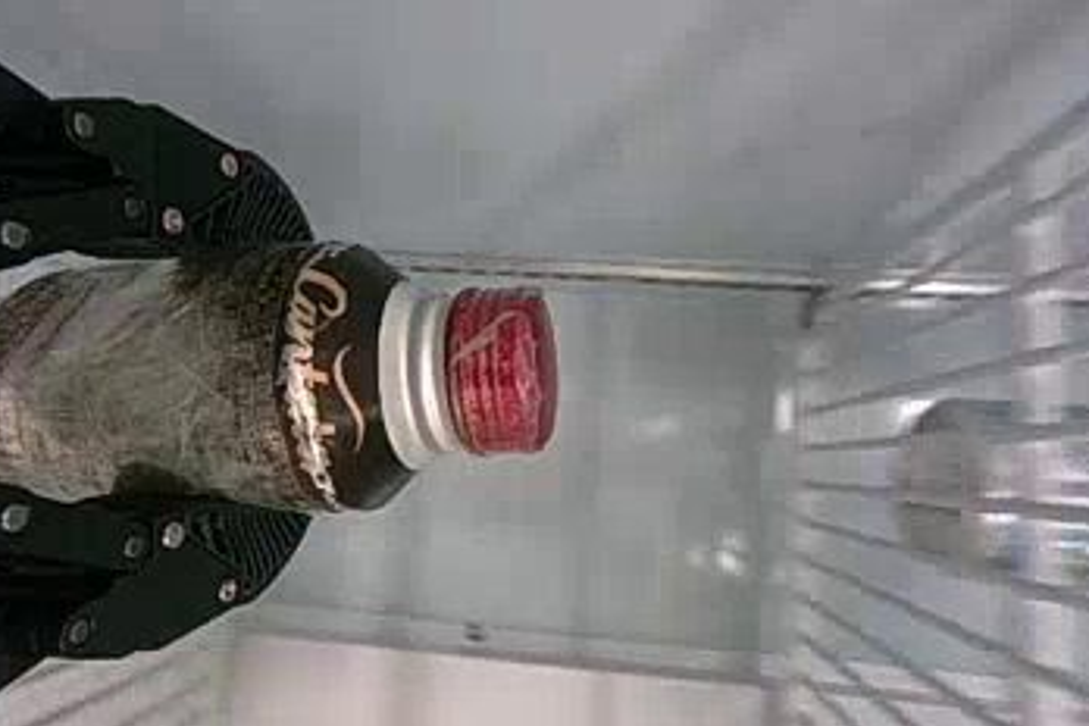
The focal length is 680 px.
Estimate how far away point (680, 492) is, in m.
0.342
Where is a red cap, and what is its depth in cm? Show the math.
Position in the image: (502, 336)
Edge pixels: (502, 289), (502, 452)
Span in pixels = 452 - 289 = 163 px
True span ≈ 3.1 cm
Depth = focal length × true span / span in pixels = 680 × 3.1 / 163 = 12.9 cm
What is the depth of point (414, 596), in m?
0.348
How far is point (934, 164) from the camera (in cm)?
19.8
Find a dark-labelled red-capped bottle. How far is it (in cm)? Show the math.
Position in the image: (270, 377)
Edge pixels: (261, 251), (261, 502)
Span in pixels = 502 - 251 = 251 px
True span ≈ 5.1 cm
Depth = focal length × true span / span in pixels = 680 × 5.1 / 251 = 13.8 cm
